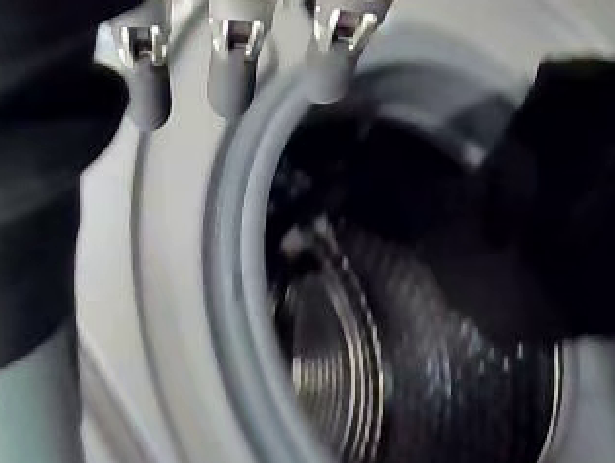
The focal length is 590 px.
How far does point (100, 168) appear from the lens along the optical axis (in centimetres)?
27.7

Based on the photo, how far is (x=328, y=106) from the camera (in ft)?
1.244

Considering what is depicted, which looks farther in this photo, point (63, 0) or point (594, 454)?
point (594, 454)

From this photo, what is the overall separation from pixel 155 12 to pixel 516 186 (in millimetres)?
355

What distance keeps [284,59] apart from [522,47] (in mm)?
211

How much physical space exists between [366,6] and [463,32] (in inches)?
13.40

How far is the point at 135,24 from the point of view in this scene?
0.136 meters

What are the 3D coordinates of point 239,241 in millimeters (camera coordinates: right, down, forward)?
(-37, 5, 313)

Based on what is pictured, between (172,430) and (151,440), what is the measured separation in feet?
0.036

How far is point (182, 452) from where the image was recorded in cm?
26.3

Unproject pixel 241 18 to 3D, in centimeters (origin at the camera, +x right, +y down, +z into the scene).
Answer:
(-1.7, -5.4, 14.7)

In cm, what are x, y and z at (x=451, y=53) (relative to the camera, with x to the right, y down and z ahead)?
(10.3, -13.0, 43.9)

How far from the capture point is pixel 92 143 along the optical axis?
0.189 ft

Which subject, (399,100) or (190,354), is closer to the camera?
(190,354)

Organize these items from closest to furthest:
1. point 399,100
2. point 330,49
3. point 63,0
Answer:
point 63,0 < point 330,49 < point 399,100

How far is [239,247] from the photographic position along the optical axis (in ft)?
1.025

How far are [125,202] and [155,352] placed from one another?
7.3 cm

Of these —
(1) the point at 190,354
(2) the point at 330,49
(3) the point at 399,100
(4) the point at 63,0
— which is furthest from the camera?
(3) the point at 399,100

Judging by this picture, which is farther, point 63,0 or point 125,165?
point 125,165

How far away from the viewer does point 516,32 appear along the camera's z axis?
1.560 feet

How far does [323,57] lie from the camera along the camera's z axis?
15.6 centimetres

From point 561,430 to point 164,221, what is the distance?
1.069 ft

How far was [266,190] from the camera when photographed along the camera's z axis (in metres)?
0.335
